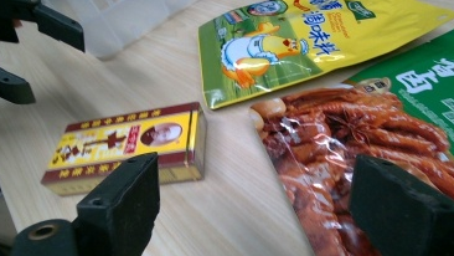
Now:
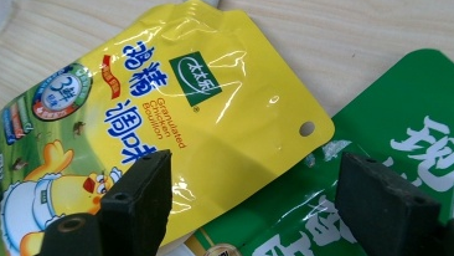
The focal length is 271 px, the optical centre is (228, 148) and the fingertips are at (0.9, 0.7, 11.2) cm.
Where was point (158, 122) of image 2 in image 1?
[334, 23]
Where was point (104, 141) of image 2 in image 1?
[300, 25]
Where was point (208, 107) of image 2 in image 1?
[366, 23]
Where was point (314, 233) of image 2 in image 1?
[437, 71]
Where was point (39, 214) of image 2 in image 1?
[251, 50]
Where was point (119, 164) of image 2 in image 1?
[306, 38]
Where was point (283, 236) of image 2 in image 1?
[417, 71]
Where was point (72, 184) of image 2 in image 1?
[276, 40]
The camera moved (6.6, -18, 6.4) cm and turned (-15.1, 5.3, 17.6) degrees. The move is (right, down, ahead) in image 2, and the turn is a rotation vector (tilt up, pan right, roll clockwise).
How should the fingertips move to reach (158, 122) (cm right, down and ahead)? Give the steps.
Match in image 1: (334, 23)
Lens distortion: small
Without the rotation = (334, 23) rotated by (15.1, -5.3, -17.6) degrees = (263, -101)
Shift in y = -101 - 122 = -223 px
Pixels from centre = -101 - 148 = -249 px
Depth = (focal length * move down - pixels from centre * move ahead) / shift = (271 * (-18) - (-249) * 6.4) / (-223) = (-4878 - (-1593.6)) / (-223) = -3284.4 / (-223) = 14.7 cm
Right of the camera = (x - centre x) * depth / focal length = (158 - 228) * 14.7 / 271 = -3.8 cm
Down from the camera = (y - centre y) * depth / focal length = (122 - 148) * 14.7 / 271 = -1.4 cm
Offset = (right, down, depth) - fingertips = (-3.8, -1.4, 14.7) - (0.9, 0.7, 11.2) = (-4.7, -2.1, 3.5) cm
Between the fingers? no
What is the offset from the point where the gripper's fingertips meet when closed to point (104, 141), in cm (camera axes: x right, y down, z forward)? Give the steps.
Match in image 1: (300, 25)
Lens distortion: small
Without the rotation = (300, 25) rotated by (15.1, -5.3, -17.6) degrees = (226, -88)
Shift in y = -88 - 141 = -229 px
Pixels from centre = -88 - 148 = -236 px
Depth = (focal length * move down - pixels from centre * move ahead) / shift = (271 * (-18) - (-236) * 6.4) / (-229) = (-4878 - (-1510.4)) / (-229) = -3367.6 / (-229) = 14.7 cm
Right of the camera = (x - centre x) * depth / focal length = (104 - 228) * 14.7 / 271 = -6.7 cm
Down from the camera = (y - centre y) * depth / focal length = (141 - 148) * 14.7 / 271 = -0.4 cm
Offset = (right, down, depth) - fingertips = (-6.7, -0.4, 14.7) - (0.9, 0.7, 11.2) = (-7.6, -1.1, 3.5) cm
Between the fingers? no
